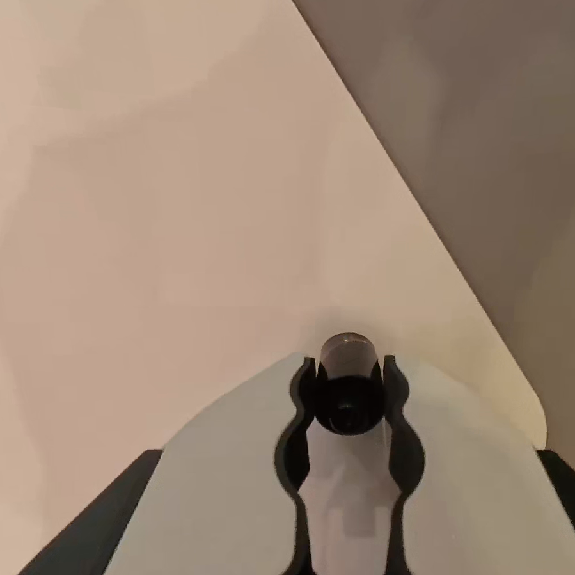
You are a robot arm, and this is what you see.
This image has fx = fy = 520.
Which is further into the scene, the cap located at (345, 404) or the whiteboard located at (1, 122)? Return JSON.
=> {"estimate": "whiteboard"}
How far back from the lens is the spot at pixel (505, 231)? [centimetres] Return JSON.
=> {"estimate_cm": 15.0}
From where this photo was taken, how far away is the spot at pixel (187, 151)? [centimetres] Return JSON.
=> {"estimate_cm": 16.6}
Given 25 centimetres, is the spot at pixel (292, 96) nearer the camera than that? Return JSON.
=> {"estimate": true}
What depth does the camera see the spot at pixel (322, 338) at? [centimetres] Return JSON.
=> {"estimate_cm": 14.9}
